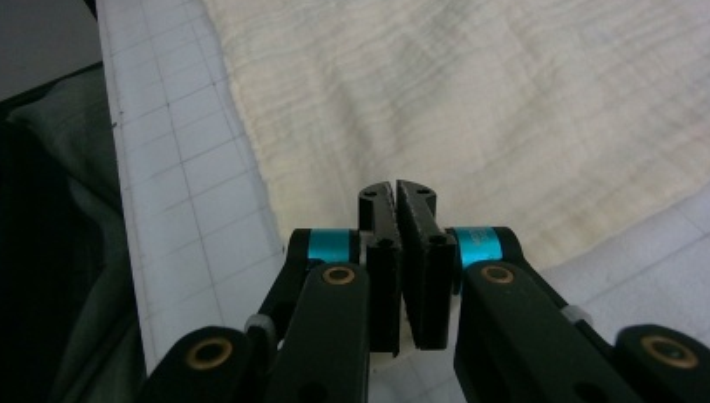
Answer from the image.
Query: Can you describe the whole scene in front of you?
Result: A thin, slightly wrinkled cream cloth is spread over a white surface with a grid of dark lines. My black gripper, with two teal bands and brass-coloured rings at its joints, reaches in from the bottom with its fingers close together. Dark fabric is visible beyond the left edge of the surface.
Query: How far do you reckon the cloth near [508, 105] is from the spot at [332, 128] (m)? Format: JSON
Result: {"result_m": 0.069}
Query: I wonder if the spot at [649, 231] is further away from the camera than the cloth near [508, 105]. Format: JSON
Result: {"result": false}
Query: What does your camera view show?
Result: My black gripper with teal bands is over a cream-coloured cloth lying on a white surface marked with grid lines.
